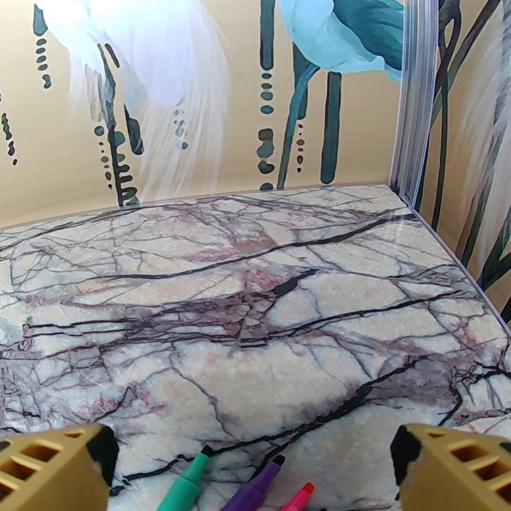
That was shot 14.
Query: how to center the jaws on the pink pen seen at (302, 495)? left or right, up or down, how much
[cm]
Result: right 2.2, then down 9.1
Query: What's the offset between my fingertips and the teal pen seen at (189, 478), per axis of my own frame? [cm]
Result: left 3.9, then down 8.9, then forward 2.0
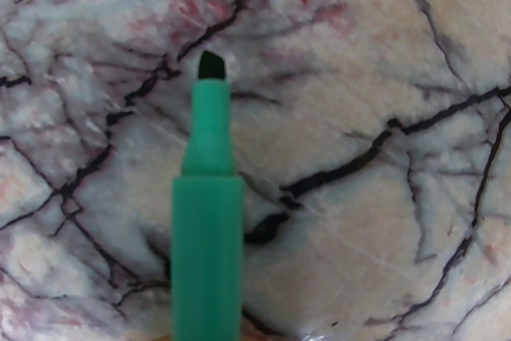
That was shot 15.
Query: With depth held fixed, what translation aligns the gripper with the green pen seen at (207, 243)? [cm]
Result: left 0.2, then up 4.1
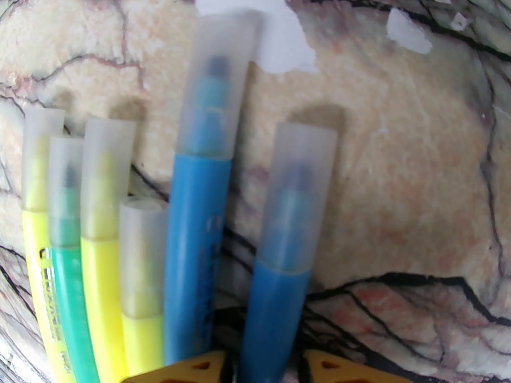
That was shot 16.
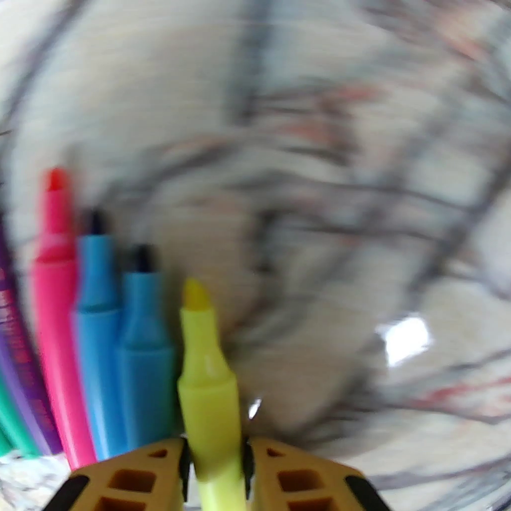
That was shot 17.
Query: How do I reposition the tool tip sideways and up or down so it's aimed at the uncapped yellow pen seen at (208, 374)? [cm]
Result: left 0.5, then up 2.5
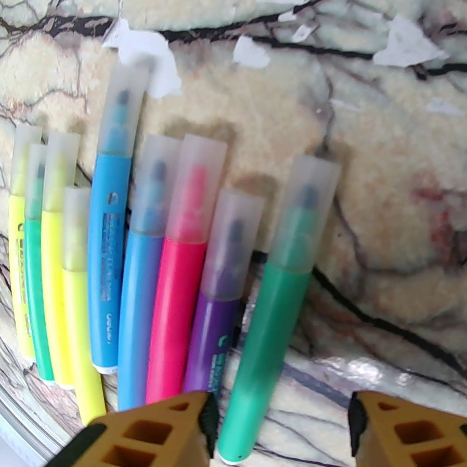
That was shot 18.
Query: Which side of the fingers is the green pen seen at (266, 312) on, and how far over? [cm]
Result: left 0.8
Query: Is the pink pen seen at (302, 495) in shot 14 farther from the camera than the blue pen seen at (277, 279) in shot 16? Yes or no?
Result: yes
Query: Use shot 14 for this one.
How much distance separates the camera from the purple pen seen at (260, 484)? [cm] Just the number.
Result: 14.7
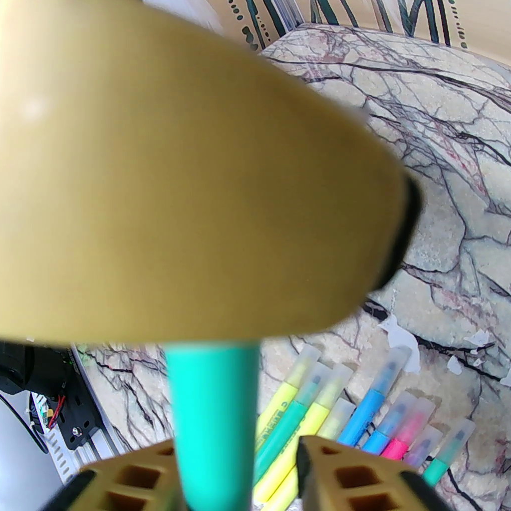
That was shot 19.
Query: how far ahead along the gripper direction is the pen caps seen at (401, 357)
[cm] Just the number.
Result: 11.2
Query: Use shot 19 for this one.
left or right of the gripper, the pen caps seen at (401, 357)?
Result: right
